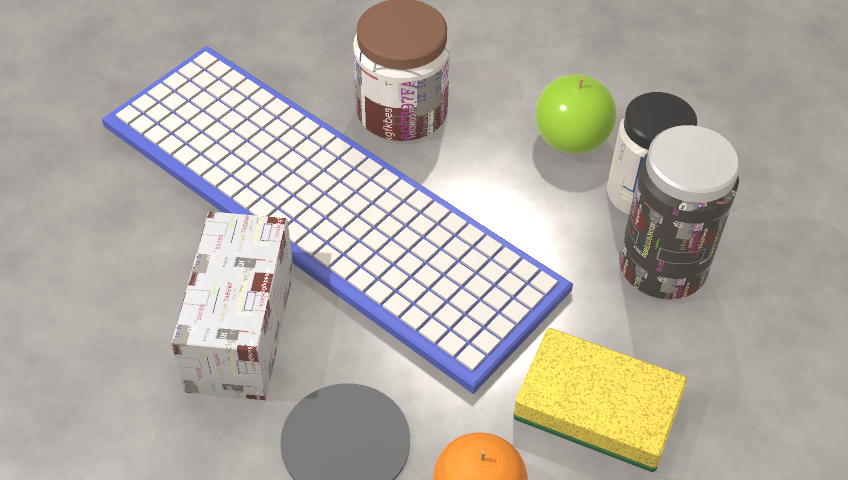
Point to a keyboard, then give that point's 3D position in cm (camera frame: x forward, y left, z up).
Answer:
(345, 215), at (99.4, 6.7, 2.1)

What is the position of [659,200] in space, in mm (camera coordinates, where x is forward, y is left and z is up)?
(877, -176, 30)

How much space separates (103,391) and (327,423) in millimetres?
177

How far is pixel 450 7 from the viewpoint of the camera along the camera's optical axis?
118.7 cm

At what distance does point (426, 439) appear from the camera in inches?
34.74

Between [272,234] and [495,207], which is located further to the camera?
[495,207]

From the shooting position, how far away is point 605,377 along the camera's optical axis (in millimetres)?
885

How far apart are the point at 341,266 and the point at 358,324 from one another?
2.00 inches

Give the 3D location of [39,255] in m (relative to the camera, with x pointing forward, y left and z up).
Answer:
(0.984, 0.323, -0.013)

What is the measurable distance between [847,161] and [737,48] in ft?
0.547

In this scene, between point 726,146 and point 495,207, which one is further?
point 495,207

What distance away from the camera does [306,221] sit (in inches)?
38.96

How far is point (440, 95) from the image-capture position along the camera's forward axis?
3.422 feet

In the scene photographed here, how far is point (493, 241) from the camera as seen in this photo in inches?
38.55

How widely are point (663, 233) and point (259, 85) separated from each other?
0.413 meters

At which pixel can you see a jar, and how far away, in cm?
(401, 69), 100.1 cm

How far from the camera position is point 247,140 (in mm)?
1050

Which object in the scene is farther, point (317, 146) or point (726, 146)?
point (317, 146)

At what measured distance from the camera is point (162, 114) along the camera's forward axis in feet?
3.492
